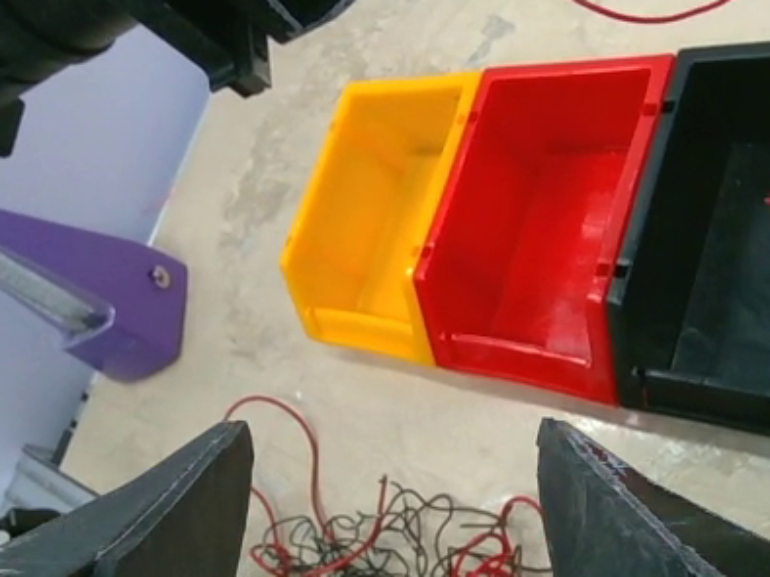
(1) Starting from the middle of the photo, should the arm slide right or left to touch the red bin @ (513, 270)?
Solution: right
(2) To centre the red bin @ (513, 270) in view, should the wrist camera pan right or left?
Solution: right
